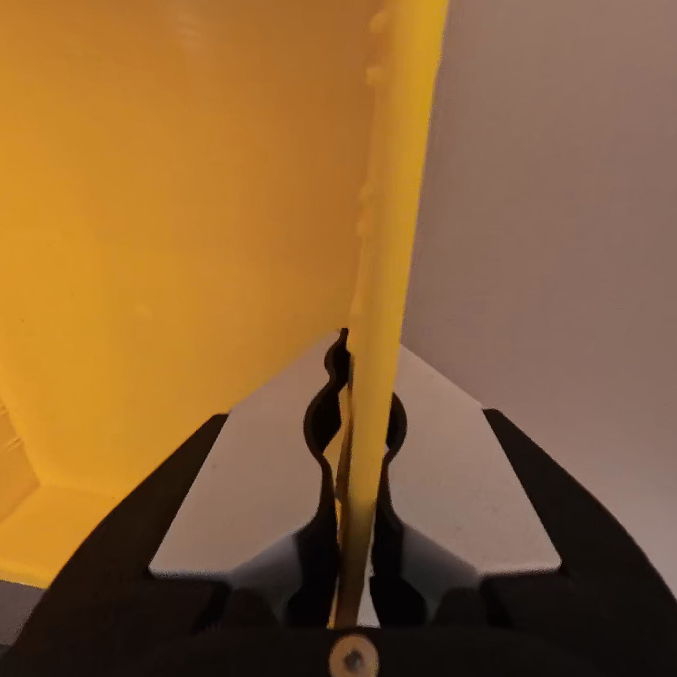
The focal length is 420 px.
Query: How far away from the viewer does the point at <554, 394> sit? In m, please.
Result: approx. 0.172 m
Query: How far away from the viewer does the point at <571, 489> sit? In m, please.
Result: approx. 0.073 m
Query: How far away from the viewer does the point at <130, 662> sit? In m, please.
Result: approx. 0.052 m
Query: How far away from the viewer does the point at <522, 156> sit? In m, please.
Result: approx. 0.135 m
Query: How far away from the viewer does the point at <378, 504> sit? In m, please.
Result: approx. 0.075 m
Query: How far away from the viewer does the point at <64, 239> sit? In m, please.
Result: approx. 0.179 m
